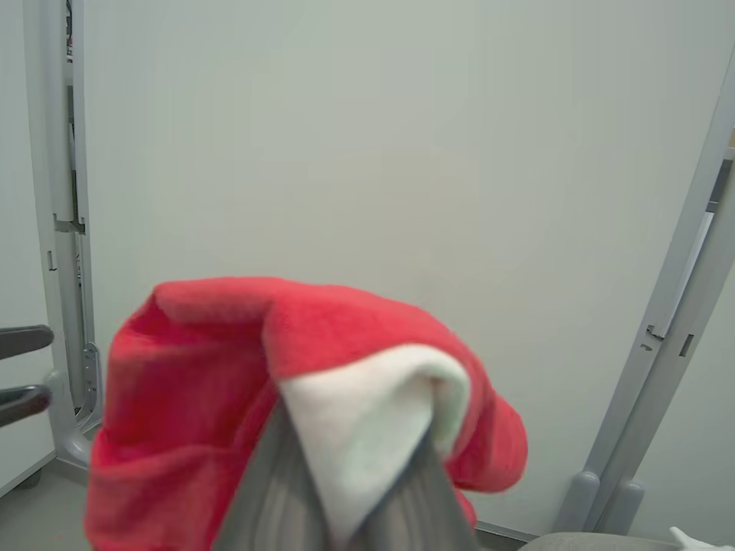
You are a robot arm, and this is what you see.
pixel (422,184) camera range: 0.566 metres
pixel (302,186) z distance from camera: 0.589 metres
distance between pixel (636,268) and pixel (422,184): 0.326 metres
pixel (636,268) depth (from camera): 0.560 metres
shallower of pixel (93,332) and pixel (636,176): Pixel (636,176)
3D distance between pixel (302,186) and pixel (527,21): 0.376 metres
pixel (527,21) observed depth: 0.493 metres
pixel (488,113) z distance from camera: 0.531 metres
